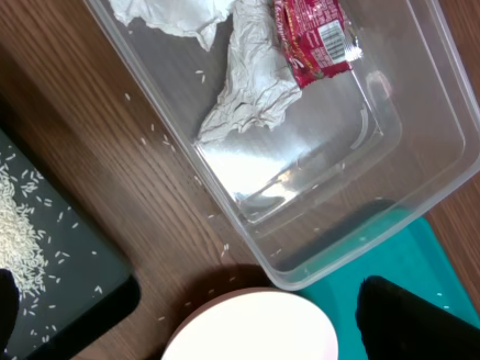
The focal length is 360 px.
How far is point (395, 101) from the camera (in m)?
0.326
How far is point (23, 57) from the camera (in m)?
0.293
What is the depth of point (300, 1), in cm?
28.0
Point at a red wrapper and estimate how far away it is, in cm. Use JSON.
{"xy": [311, 19], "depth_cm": 28.3}
